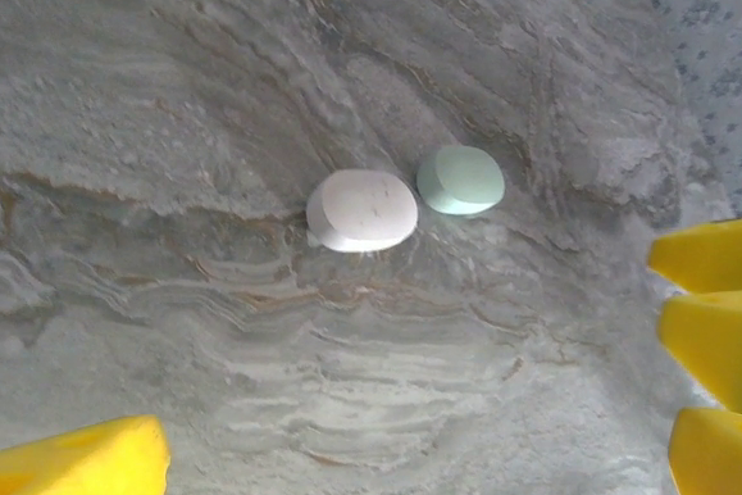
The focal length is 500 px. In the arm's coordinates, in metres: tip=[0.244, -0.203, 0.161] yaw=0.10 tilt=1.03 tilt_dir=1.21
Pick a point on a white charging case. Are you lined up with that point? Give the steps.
White charging case: at (360, 210)
Where the gripper would land if it went straight down: (200, 458)
Error right in the picture ≈ 0.051 m
Error up in the picture ≈ 0.117 m
Picture right, in the arm's axes = (cos(yaw), sin(yaw)) = (cos(0.10), sin(0.10)) = (0.995, 0.100)
Picture up, in the arm's axes = (-sin(yaw), cos(yaw)) = (-0.100, 0.995)
Move = error right × picture right + error up × picture up = 0.051 × (0.995, 0.100) + 0.117 × (-0.100, 0.995) = (0.039, 0.122) m
New position = tip + move = (0.244, -0.203) + (0.039, 0.122) = (0.283, -0.081) m
Distance to move = √(0.039² + 0.122²) = 0.128 m
Lined up (within 0.02 m)? 0.128 ≥ 0.02, so no
